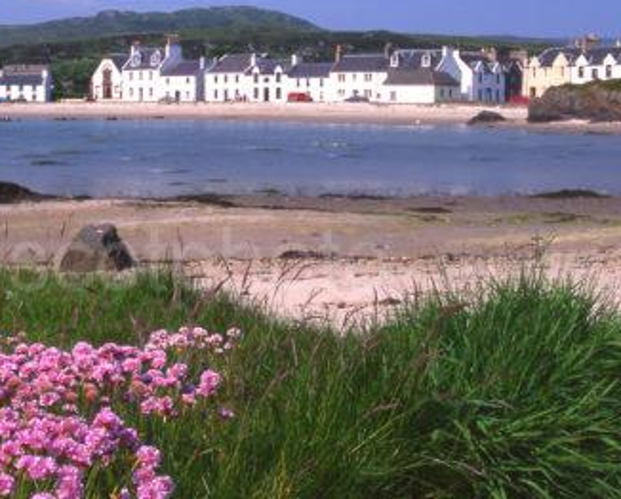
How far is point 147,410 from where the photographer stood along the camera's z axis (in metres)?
3.67

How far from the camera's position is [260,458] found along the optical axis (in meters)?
3.93

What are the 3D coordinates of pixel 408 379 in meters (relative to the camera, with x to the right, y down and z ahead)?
(0.39, 0.52, 4.73)

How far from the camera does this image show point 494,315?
5.73 metres

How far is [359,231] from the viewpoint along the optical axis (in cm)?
2196

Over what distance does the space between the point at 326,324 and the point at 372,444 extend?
147cm

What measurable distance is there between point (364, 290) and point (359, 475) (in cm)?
812

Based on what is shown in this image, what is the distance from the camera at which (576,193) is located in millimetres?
31468

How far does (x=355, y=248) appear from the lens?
63.8ft

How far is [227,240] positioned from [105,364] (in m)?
16.3

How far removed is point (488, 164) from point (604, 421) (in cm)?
4137

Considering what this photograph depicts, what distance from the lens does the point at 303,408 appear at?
170 inches

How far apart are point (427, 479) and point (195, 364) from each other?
1015 mm

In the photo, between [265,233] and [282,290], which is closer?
[282,290]

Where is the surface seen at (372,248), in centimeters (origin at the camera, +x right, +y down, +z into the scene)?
(101, -1, 1948)

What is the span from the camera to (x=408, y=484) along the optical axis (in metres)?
4.45

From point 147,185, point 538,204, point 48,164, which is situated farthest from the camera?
point 48,164

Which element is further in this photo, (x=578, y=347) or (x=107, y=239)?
(x=107, y=239)

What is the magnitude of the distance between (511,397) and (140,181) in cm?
3187

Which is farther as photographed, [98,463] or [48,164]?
[48,164]

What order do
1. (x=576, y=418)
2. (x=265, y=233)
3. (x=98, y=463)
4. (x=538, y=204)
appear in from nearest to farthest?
(x=98, y=463) < (x=576, y=418) < (x=265, y=233) < (x=538, y=204)

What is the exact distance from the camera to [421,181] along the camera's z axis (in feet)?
121

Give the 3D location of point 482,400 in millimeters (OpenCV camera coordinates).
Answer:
(698, 619, 4836)
